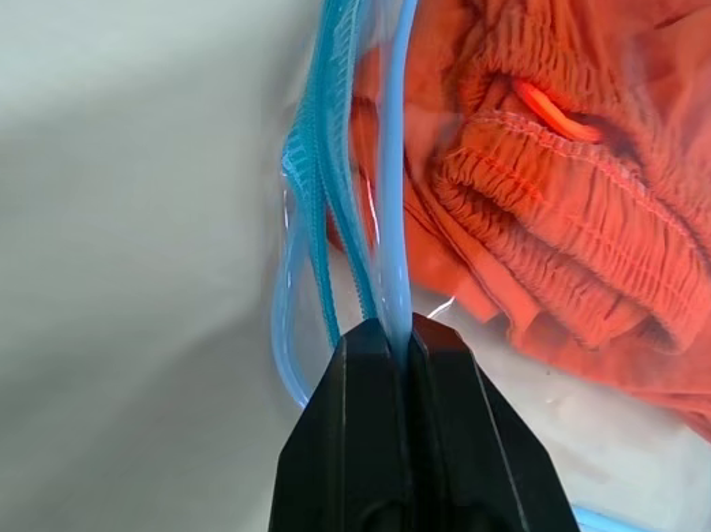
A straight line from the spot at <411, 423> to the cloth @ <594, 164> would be 3.7 inches long.
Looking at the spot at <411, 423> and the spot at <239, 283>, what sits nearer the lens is the spot at <411, 423>.
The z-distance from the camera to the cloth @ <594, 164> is 5.4 inches.
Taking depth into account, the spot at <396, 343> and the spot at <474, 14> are 4.3 inches apart.
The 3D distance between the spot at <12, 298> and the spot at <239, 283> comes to 1.8 inches.
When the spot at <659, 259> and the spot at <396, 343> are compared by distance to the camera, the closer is the spot at <396, 343>.
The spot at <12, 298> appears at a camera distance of 4.0 inches.
